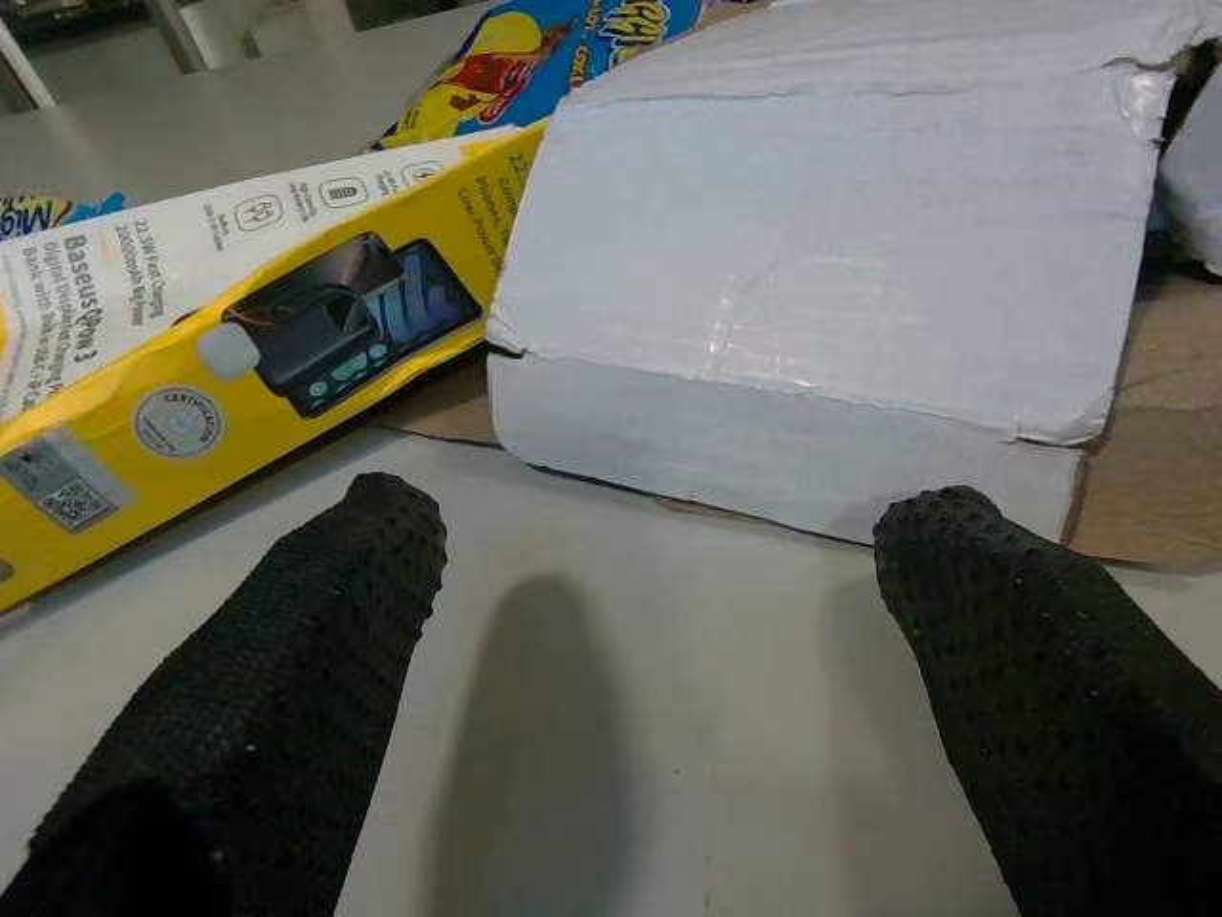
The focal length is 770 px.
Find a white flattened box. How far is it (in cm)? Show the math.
Position in the image: (820, 251)
Endpoints: (539, 152), (1135, 295)
Size in the image = sqrt((1135 - 539)^2 + (295 - 152)^2) = 613 px
Actual size: about 9.8 cm
Distance = focal length * actual size / size in the image = 770 * 9.8 / 613 = 12.3 cm
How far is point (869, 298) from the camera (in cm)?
11.1
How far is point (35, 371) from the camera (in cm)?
17.1
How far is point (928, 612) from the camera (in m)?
0.092
